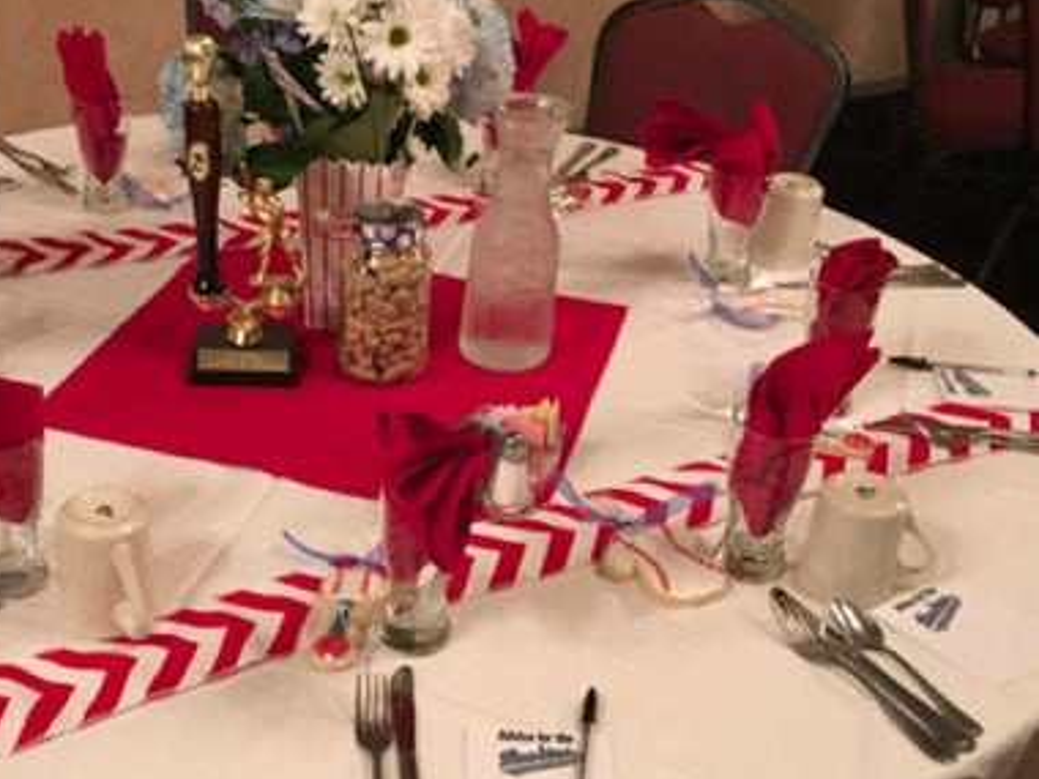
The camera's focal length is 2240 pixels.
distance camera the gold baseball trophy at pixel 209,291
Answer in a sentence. In this image, the depth of the gold baseball trophy at pixel 209,291 is roughly 2.05 m.
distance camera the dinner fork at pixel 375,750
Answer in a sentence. In this image, the depth of the dinner fork at pixel 375,750 is roughly 1.52 m.
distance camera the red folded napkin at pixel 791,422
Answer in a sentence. In this image, the depth of the red folded napkin at pixel 791,422 is roughly 1.63 m.
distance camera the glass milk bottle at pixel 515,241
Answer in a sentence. In this image, the depth of the glass milk bottle at pixel 515,241 is roughly 1.93 m.
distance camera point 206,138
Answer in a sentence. In this image, the depth of point 206,138 is roughly 1.90 m.
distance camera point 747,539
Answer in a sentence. In this image, the depth of point 747,539 is roughly 1.70 m.
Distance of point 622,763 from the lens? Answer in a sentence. Seen from the camera, point 622,763 lies at a depth of 1.52 m.
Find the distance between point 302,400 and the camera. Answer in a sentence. In camera coordinates, point 302,400 has a depth of 1.94 m.
